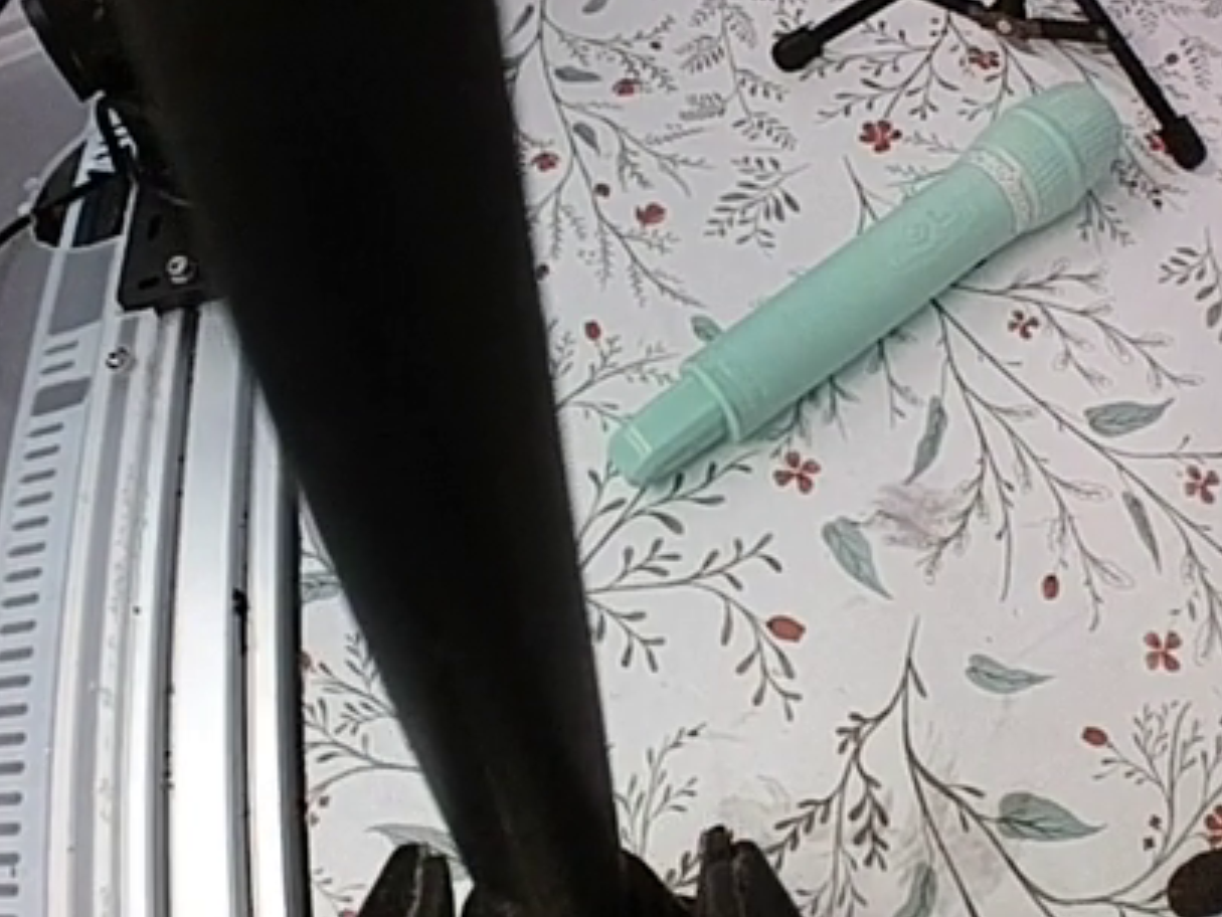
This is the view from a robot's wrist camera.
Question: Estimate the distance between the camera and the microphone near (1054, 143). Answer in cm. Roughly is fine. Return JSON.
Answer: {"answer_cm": 34}

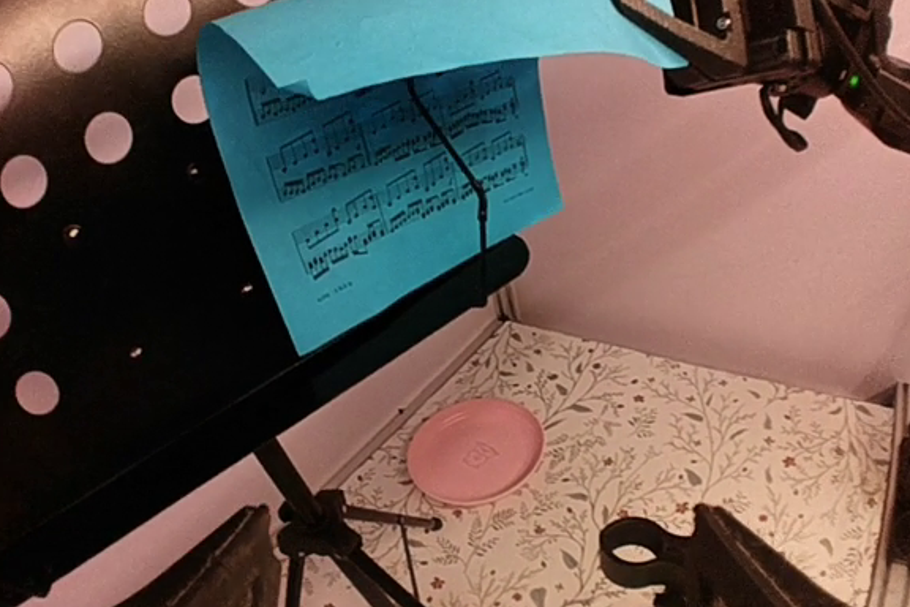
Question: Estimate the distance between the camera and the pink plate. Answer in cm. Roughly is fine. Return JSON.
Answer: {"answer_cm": 75}

